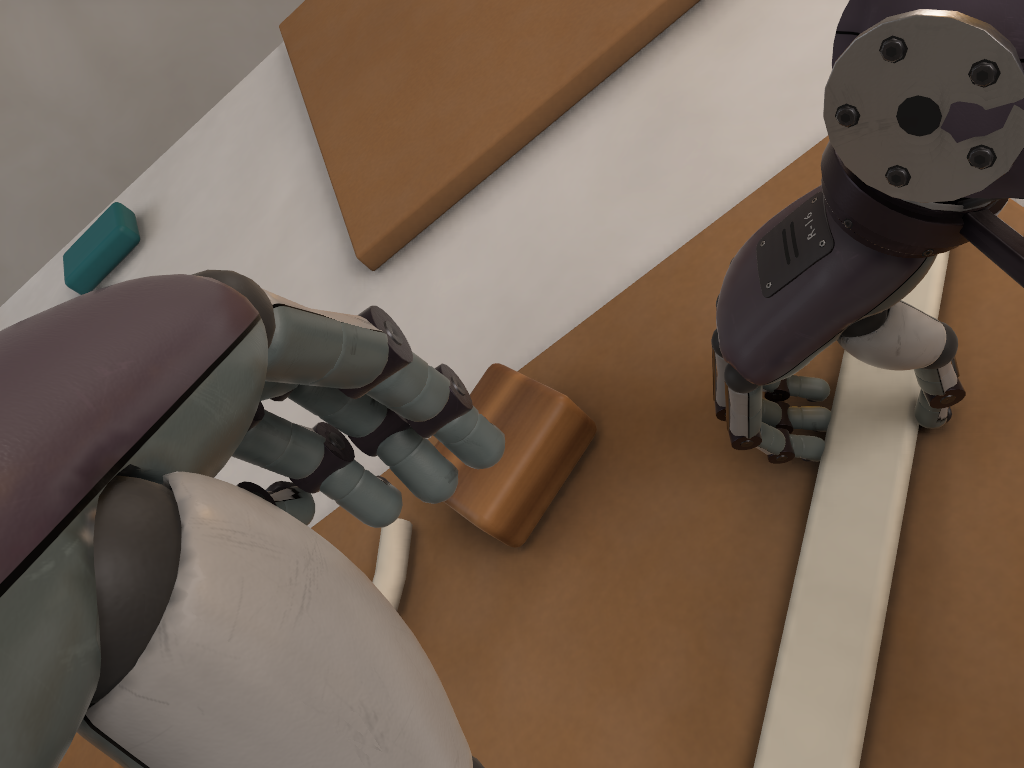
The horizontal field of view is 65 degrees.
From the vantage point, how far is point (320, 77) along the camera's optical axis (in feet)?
3.519

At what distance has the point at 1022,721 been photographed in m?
0.344

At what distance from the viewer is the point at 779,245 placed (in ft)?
1.148

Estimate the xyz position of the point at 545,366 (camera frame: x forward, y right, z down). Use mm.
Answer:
(598, 25, -13)

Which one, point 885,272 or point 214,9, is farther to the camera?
point 214,9

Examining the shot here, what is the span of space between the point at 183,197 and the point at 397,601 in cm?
88.4

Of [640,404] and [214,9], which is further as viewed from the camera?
[214,9]

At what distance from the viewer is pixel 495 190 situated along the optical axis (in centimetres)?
78.2

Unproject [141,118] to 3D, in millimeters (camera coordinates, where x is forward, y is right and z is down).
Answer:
(2025, -927, -665)

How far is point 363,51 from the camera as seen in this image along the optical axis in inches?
40.81

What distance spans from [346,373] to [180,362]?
0.218 ft

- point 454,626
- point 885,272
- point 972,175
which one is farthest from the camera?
point 454,626

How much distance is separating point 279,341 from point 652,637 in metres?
0.369

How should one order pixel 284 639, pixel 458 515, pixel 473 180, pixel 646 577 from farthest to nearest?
1. pixel 473 180
2. pixel 458 515
3. pixel 646 577
4. pixel 284 639

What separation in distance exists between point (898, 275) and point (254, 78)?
47.54 inches

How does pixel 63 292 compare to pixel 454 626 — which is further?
pixel 63 292

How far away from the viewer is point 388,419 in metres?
0.215

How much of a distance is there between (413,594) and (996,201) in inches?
16.63

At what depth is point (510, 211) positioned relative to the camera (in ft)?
2.469

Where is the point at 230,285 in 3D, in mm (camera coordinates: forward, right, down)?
(127, -44, -15)

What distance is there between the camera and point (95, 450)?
7.9 centimetres

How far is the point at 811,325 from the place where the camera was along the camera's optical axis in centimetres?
33.4

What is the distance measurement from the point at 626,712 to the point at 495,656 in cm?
9.6
